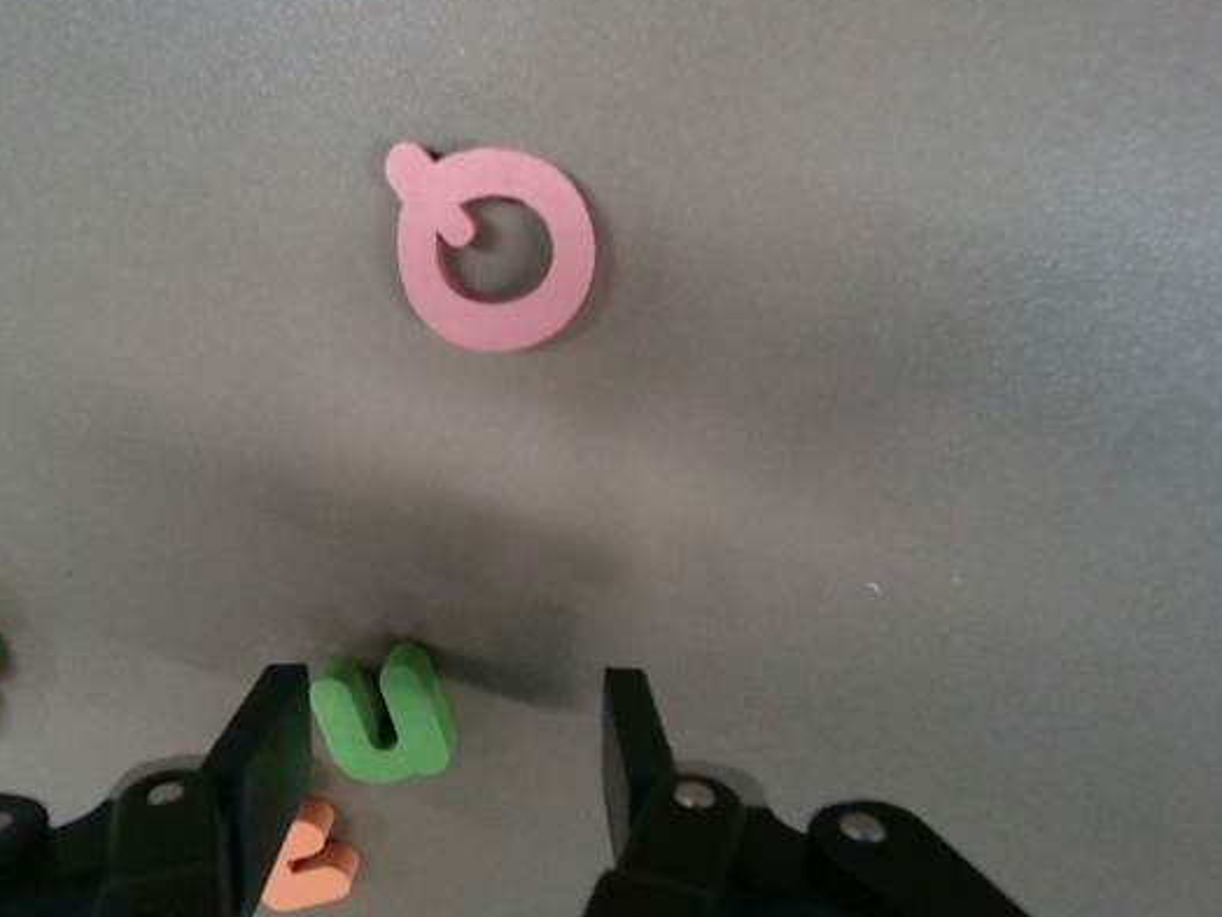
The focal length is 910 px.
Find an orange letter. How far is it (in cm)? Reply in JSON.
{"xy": [311, 866], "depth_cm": 18.3}
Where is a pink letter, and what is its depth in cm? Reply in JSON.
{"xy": [493, 248], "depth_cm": 15.2}
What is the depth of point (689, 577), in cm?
16.5
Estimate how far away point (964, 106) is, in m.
0.140
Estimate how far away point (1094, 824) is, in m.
0.170
